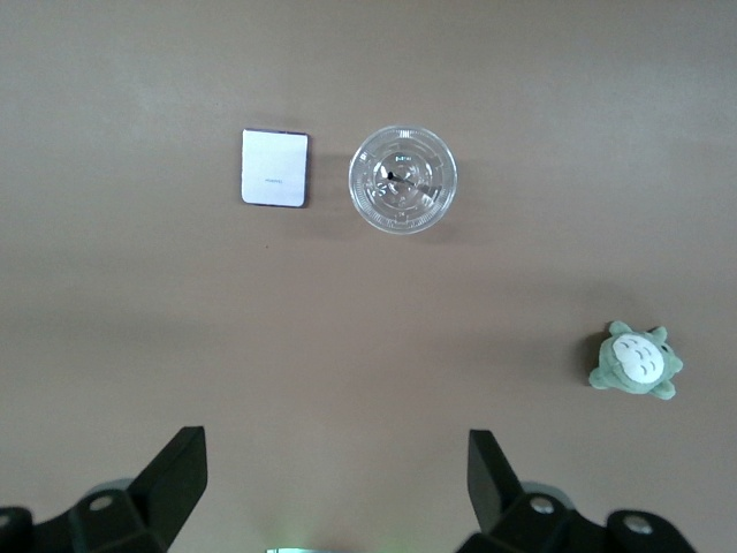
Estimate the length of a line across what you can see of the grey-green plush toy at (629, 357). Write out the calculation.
Real span: about 10.7 cm
Edge pixels: (600, 353), (682, 366)
Apparent span = sqrt((682 - 600)^2 + (366 - 353)^2) = 83 px
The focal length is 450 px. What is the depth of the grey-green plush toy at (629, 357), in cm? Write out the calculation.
Distance from the camera = focal length * real span / apparent span = 450 * 10.7 / 83 = 58.0 cm
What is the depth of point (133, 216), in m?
0.554
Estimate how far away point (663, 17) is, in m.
0.503
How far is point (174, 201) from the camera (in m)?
0.550
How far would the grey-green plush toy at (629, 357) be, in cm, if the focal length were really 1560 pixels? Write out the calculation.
Distance from the camera = focal length * real span / apparent span = 1560 * 10.7 / 83 = 201.1 cm
